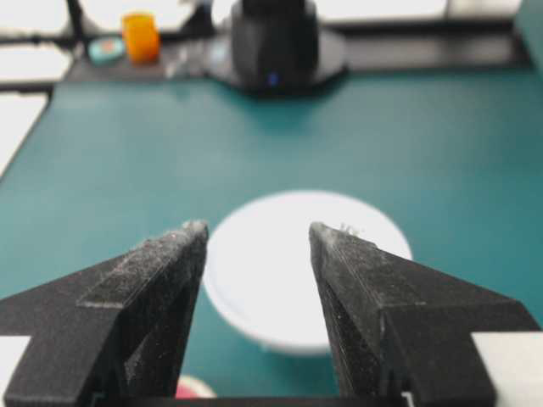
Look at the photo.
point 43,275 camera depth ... 48.6 centimeters
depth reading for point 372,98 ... 71.7 centimeters
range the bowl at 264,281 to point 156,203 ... 16.3 centimeters
